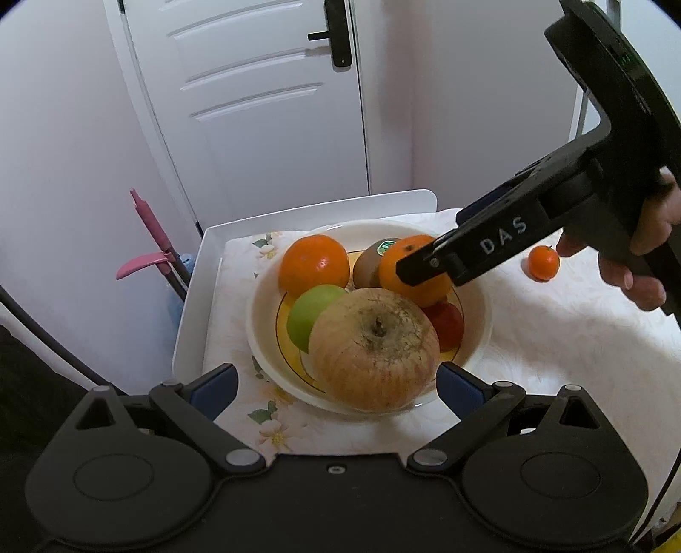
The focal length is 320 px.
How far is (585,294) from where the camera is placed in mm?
259

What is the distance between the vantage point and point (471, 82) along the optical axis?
0.594 m

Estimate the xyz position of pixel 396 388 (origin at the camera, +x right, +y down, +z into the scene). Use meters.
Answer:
(0.029, 0.046, 0.149)

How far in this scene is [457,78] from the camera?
65.0cm

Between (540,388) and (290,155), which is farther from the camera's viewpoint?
(290,155)

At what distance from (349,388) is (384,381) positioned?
0.057 feet

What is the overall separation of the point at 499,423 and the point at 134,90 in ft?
4.248

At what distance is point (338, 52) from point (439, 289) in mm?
1024

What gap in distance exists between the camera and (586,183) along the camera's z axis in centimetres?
9.4

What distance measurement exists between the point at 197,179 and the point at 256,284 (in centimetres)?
107.6

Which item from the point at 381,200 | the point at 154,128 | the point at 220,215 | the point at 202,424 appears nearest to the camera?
the point at 202,424

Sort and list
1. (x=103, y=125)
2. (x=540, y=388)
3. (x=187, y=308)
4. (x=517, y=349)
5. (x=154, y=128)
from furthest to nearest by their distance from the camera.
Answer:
(x=154, y=128) → (x=103, y=125) → (x=187, y=308) → (x=517, y=349) → (x=540, y=388)

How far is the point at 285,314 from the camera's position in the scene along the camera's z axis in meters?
0.280

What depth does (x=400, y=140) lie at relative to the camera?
1.133m

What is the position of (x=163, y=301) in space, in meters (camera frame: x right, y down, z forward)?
(-0.609, 0.025, 0.999)

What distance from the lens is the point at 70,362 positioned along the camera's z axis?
1.081ft

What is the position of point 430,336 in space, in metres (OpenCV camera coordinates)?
(0.050, 0.022, 0.163)

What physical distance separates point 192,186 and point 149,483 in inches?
51.69

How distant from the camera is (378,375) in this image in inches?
5.81

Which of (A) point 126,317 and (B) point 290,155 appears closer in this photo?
(A) point 126,317

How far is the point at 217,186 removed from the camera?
1162 millimetres

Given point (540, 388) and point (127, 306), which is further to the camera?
point (127, 306)

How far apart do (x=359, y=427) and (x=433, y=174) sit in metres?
1.034
